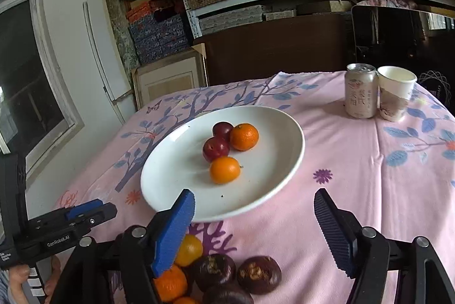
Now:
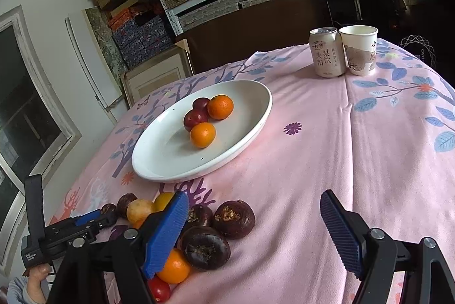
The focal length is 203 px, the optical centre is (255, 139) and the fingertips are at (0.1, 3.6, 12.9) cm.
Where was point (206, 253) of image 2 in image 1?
out of view
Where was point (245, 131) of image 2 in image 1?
[272, 173]
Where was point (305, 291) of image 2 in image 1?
out of view
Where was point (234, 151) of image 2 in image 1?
[261, 197]
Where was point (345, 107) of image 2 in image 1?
[376, 159]
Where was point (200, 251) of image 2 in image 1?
out of view
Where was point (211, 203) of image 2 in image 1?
[232, 251]
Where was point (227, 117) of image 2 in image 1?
[250, 149]
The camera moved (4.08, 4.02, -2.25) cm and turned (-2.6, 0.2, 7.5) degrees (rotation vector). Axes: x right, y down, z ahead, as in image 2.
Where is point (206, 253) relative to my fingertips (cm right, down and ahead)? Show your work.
Same point in image 1: out of view, so can't triangulate
Depth by eye ≈ 15.4 cm
Right of the camera ≈ -4.3 cm
Down from the camera ≈ 10.0 cm
From the fingertips = (right, down, depth) − fingertips = (-4.3, 10.0, 15.4) − (0.1, 3.6, 12.9) = (-4.4, 6.4, 2.5) cm
Would the fingertips close on that exact spot? no
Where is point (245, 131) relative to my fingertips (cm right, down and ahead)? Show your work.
Same point in image 1: (272, 173)
Lens distortion: small
Without the rotation = (272, 173) rotated by (2.6, -0.2, -7.5) degrees = (275, 161)
Shift in x = 275 − 245 = 30 px
Pixels from centre = 275 − 255 = 20 px
Depth = (focal length × move right − pixels from centre × move ahead) / shift = (203 × 4.08 − 20 × (-2.25)) / 30 = (828.24 − (-45)) / 30 = 873.24 / 30 = 29.1 cm
Right of the camera = (x − centre x) × depth / focal length = (245 − 255) × 29.1 / 203 = -1.4 cm
Down from the camera = (y − centre y) × depth / focal length = (131 − 139) × 29.1 / 203 = -1.1 cm
From the fingertips = (right, down, depth) − fingertips = (-1.4, -1.1, 29.1) − (0.1, 3.6, 12.9) = (-1.5, -4.7, 16.2) cm
Would the fingertips close on that exact spot? no
